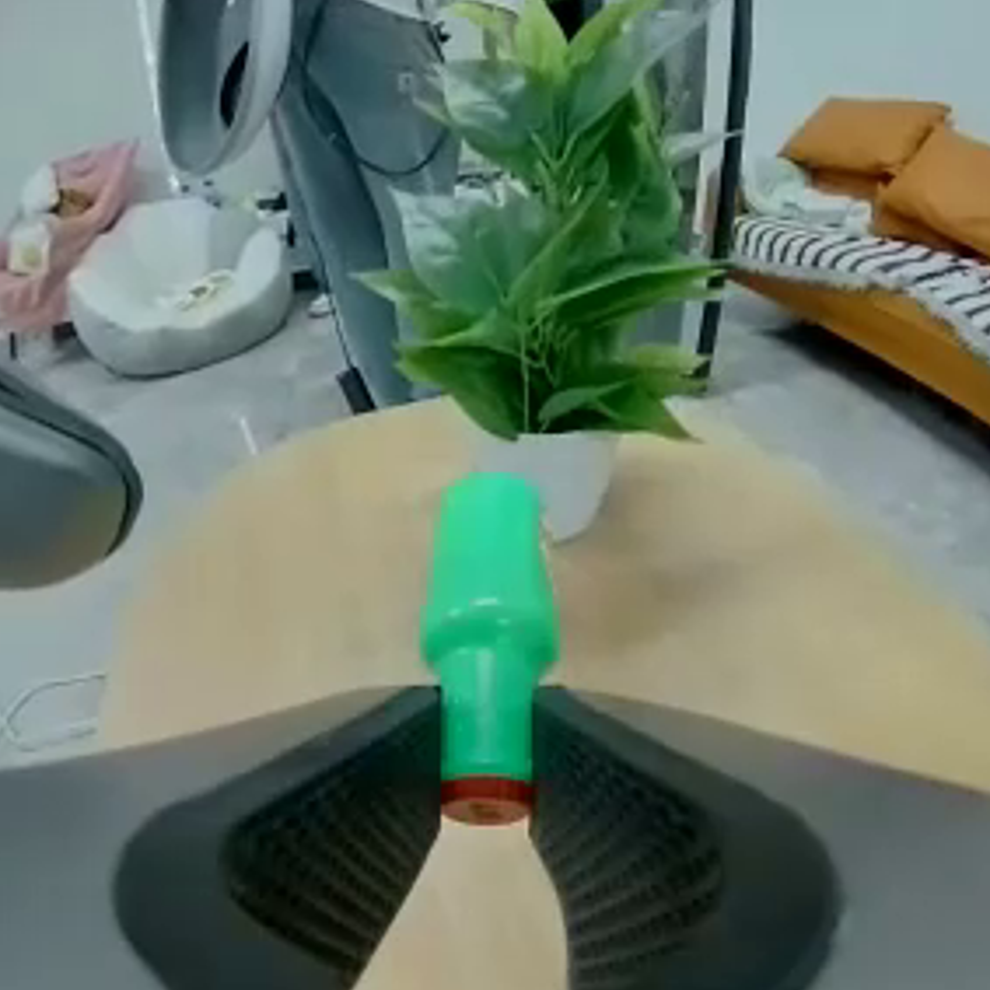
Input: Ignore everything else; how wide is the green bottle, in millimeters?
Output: 32 millimeters
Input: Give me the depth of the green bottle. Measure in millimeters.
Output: 123 millimeters
